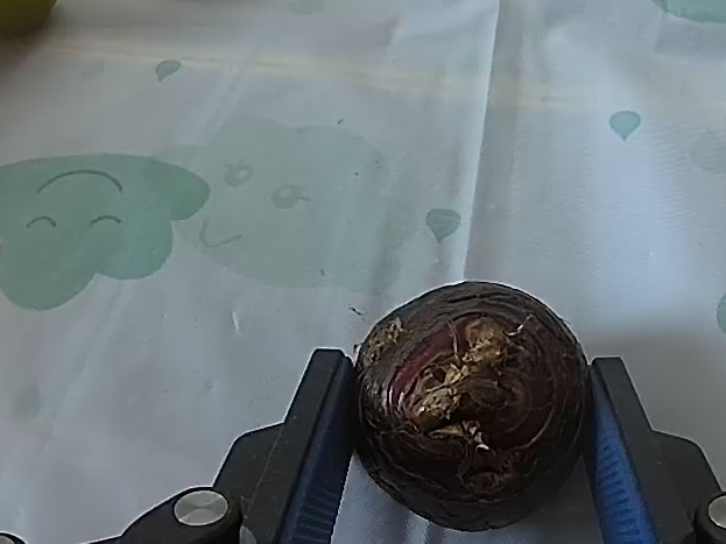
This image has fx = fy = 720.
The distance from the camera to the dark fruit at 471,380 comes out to 4 inches.
